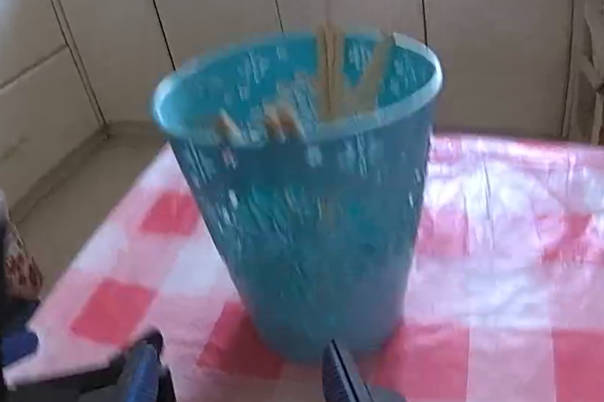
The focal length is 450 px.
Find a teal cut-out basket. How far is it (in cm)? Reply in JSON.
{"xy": [312, 222], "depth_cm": 17.7}
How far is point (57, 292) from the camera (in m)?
0.349
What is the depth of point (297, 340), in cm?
24.4
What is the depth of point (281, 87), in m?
0.257
